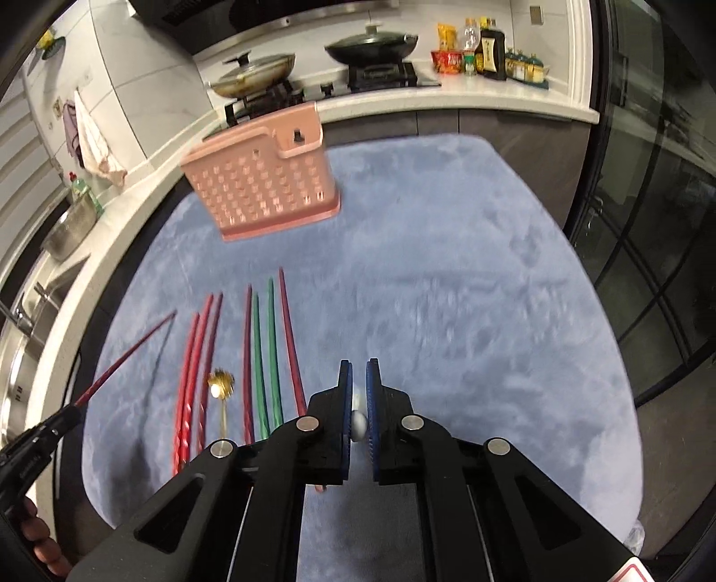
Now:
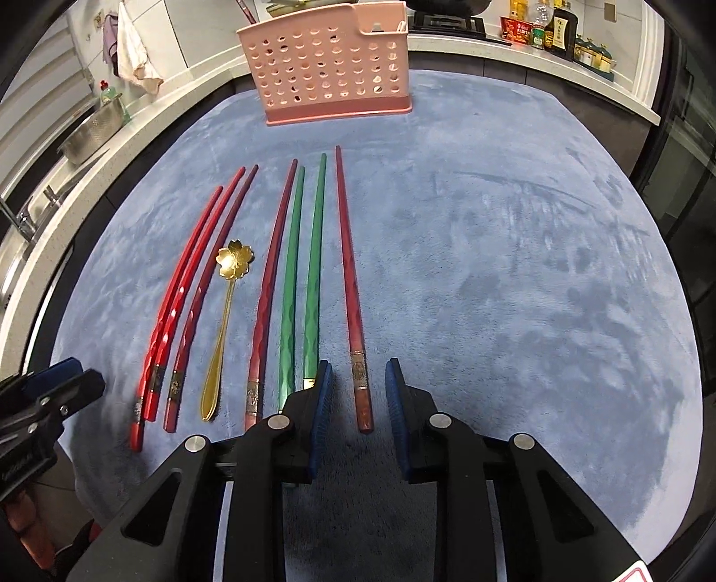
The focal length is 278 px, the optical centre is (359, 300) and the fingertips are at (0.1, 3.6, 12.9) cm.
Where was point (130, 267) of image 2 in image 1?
[140, 383]
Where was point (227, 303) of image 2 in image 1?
[223, 416]
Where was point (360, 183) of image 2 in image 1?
[299, 307]
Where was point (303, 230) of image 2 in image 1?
[263, 356]
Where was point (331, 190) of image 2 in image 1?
[279, 317]
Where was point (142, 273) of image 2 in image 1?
[152, 390]
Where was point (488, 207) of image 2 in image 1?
[399, 313]
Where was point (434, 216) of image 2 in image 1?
[355, 333]
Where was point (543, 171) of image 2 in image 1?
[455, 253]
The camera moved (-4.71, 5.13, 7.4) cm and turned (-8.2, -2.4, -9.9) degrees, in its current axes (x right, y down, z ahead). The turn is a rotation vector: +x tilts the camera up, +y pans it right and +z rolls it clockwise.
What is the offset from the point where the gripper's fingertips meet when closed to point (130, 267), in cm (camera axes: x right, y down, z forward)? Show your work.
Match in image 1: (140, 383)
Lens distortion: too large to triangulate
Estimated depth ~ 20.7 cm
Right of the camera ~ -23.1 cm
Down from the camera ~ -3.4 cm
From the fingertips = (right, down, depth) - fingertips = (-23.1, -3.4, 20.7) - (0.1, 3.6, 12.9) = (-23.2, -7.0, 7.8) cm
Is that point where the fingertips would close? no
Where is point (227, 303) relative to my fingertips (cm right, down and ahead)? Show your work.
Match in image 1: (223, 416)
Lens distortion: too large to triangulate
Estimated depth ~ 16.8 cm
Right of the camera ~ -8.7 cm
Down from the camera ~ 0.2 cm
From the fingertips = (right, down, depth) - fingertips = (-8.7, 0.2, 16.8) - (0.1, 3.6, 12.9) = (-8.8, -3.4, 3.9) cm
Is that point where the fingertips would close? no
